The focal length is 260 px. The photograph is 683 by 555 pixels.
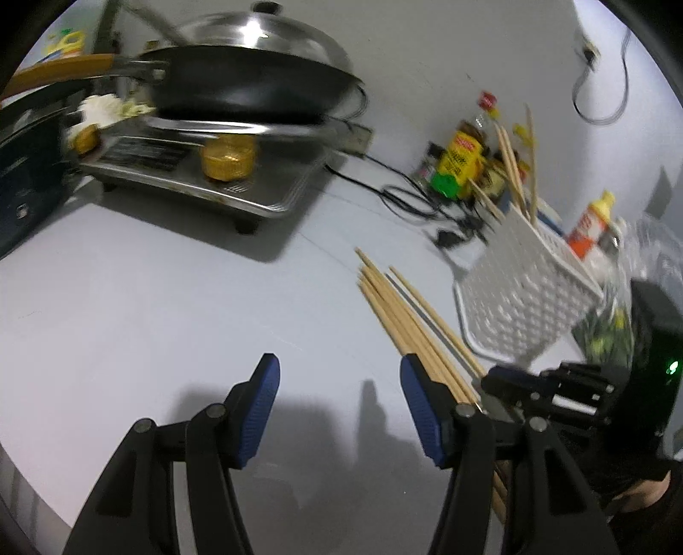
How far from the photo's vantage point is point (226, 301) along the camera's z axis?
17.8cm

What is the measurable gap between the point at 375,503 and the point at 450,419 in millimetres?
86

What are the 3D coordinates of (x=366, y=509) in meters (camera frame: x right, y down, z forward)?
(0.016, 0.119, 0.105)

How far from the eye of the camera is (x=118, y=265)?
0.163 metres

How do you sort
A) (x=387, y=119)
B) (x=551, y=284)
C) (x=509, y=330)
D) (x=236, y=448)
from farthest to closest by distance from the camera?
(x=387, y=119)
(x=509, y=330)
(x=551, y=284)
(x=236, y=448)

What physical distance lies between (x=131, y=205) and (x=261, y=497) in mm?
308

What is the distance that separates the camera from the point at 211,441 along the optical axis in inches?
2.37

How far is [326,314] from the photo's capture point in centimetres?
19.8

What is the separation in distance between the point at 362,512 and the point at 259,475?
0.194ft

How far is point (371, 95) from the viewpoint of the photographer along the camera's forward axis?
46.0 cm

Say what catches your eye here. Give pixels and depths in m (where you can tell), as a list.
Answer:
- black cord [406,192]
- holder [525,290]: 0.163 m

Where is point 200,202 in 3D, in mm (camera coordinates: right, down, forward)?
(-106, -69, 175)

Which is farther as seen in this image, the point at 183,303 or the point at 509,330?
the point at 509,330

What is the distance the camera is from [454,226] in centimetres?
41.8

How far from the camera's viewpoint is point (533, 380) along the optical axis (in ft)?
0.481

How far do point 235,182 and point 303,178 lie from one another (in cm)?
5.1

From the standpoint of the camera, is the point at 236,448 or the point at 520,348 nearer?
the point at 236,448

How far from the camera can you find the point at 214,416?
0.071 metres
